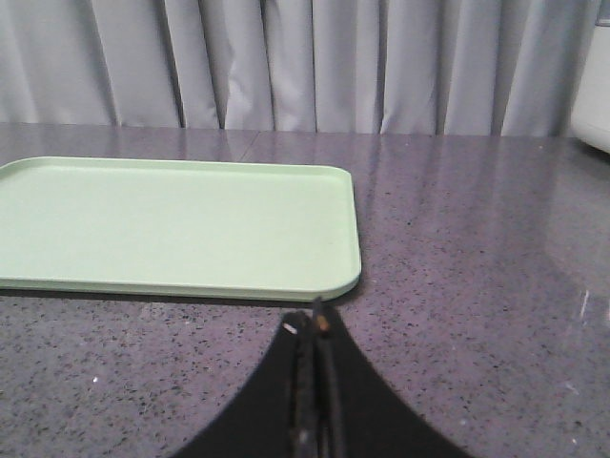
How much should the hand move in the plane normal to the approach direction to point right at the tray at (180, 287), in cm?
8.0 centimeters to the left; 7.3 centimeters down

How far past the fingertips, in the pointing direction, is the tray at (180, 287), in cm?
16.1 centimeters

